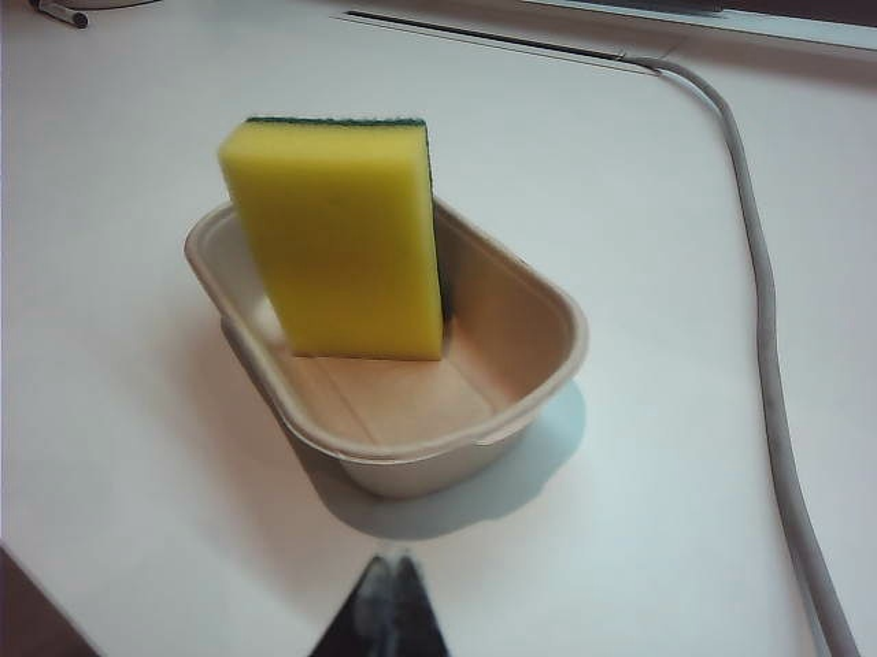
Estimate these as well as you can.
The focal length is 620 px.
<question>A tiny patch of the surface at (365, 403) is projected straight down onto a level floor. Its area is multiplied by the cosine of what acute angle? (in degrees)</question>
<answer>0</answer>
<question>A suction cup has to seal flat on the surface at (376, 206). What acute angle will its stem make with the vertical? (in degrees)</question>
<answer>85</answer>
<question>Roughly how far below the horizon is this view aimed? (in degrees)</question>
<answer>41</answer>
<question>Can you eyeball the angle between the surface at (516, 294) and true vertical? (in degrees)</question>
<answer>14</answer>
